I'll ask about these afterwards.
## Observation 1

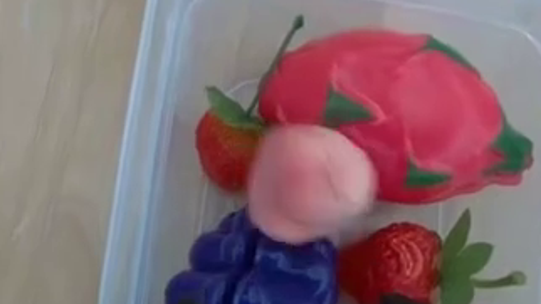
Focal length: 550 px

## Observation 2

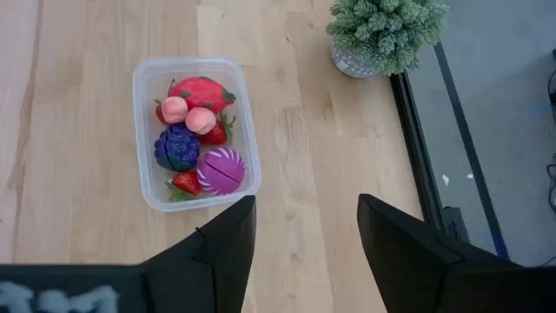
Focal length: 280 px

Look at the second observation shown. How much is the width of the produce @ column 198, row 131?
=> Somewhere near 3.1 centimeters.
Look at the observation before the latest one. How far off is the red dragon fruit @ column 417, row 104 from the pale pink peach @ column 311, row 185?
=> 3.6 centimeters
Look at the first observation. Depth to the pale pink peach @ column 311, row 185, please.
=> Its depth is about 13.0 centimeters.
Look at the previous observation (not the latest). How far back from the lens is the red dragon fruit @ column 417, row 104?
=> About 13.7 centimeters.
